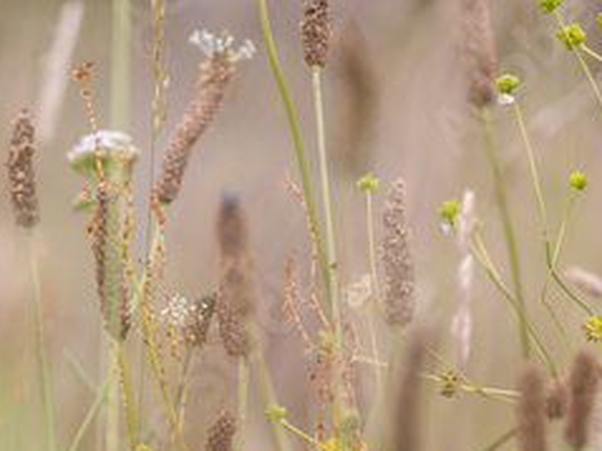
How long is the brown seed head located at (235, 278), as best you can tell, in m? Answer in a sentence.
The maximum extent of the brown seed head located at (235, 278) is roughly 0.034 metres.

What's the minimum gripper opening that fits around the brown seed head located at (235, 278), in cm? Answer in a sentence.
For the brown seed head located at (235, 278), the width is 0.8 centimetres.

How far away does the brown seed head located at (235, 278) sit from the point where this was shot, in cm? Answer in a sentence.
Relative to the camera, the brown seed head located at (235, 278) sits at a depth of 47.3 centimetres.

